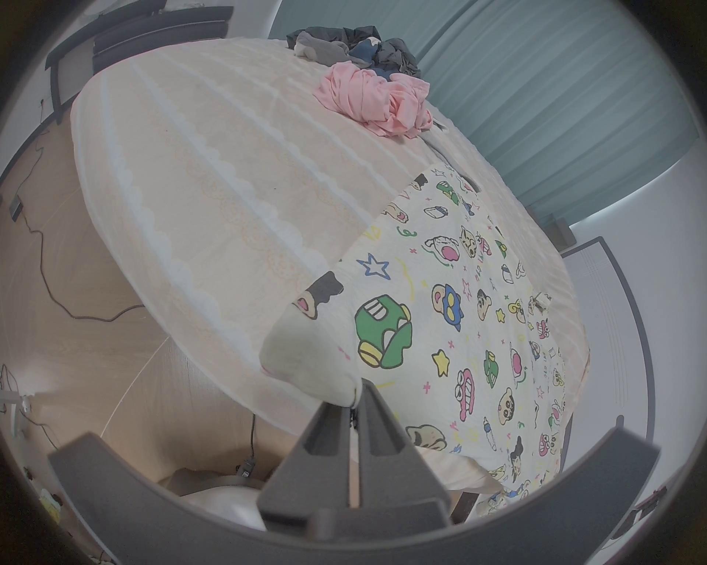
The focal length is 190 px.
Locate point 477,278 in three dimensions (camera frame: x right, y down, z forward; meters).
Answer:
(0.156, -0.006, 0.214)

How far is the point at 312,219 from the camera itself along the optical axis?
153 millimetres

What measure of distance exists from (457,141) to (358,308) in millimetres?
905

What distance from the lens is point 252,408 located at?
0.393ft

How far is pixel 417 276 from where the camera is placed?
0.152 m

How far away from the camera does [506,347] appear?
0.208m

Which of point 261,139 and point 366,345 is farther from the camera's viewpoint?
point 261,139

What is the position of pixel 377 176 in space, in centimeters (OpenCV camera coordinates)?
(3.1, -13.5, 22.2)

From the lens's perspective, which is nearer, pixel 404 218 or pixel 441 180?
pixel 404 218

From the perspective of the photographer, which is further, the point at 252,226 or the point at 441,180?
the point at 441,180

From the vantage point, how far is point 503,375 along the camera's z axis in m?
0.186

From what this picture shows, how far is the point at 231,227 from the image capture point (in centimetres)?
12.1

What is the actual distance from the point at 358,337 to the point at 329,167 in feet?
0.585

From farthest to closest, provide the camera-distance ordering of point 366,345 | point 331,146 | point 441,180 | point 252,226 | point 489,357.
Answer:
point 441,180 > point 331,146 > point 489,357 > point 252,226 > point 366,345

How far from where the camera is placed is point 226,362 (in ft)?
0.360

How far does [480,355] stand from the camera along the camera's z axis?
6.76 inches

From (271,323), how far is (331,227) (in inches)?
3.60

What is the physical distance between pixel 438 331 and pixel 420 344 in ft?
0.083

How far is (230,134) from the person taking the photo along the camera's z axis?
14.2 cm

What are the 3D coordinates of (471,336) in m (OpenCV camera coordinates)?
(0.119, 0.054, 0.170)

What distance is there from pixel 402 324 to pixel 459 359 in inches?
2.84

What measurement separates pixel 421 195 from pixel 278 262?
0.677 feet

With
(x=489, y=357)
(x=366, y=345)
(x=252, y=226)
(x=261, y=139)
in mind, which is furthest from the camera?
(x=489, y=357)
